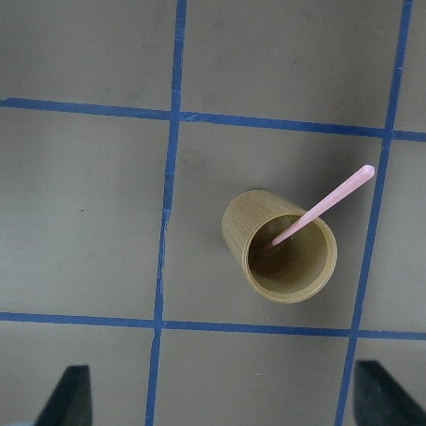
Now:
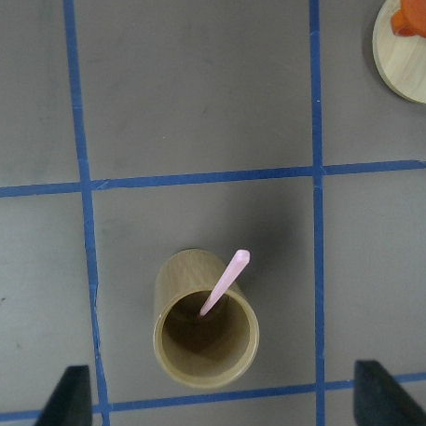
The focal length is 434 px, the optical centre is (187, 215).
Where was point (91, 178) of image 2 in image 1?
[181, 109]
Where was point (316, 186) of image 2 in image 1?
[384, 148]
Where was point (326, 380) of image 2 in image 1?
[360, 328]
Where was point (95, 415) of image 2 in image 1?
[148, 329]
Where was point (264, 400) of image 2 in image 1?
[301, 338]
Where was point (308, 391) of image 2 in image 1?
[342, 335]
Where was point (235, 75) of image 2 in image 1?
[329, 32]
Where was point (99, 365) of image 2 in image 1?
[159, 285]
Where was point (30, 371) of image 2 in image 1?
[96, 280]
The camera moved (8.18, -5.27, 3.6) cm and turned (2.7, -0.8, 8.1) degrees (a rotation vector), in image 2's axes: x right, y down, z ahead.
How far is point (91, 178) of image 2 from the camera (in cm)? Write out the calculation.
Same point in image 1: (181, 109)
Lens distortion: small
Corrected for the turn = (181, 109) rotated by (-2.7, 0.8, -8.1) degrees = (174, 132)
Disparity in x = 174 - 91 = 83 px
Pixels from centre = 174 - 187 = -13 px
Depth = (focal length × move right - pixels from centre × move ahead) / disparity = (434 × 8.18 - (-13) × 3.6) / 83 = (3550.12 - (-46.8)) / 83 = 3596.92 / 83 = 43.3 cm
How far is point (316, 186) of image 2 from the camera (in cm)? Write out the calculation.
Same point in image 1: (384, 148)
Lens distortion: small
Corrected for the turn = (384, 148) rotated by (-2.7, 0.8, -8.1) degrees = (380, 141)
Disparity in x = 380 - 316 = 64 px
Pixels from centre = 380 - 187 = 193 px
Depth = (focal length × move right - pixels from centre × move ahead) / disparity = (434 × 8.18 - 193 × 3.6) / 64 = (3550.12 - 694.8) / 64 = 2855.32 / 64 = 44.6 cm
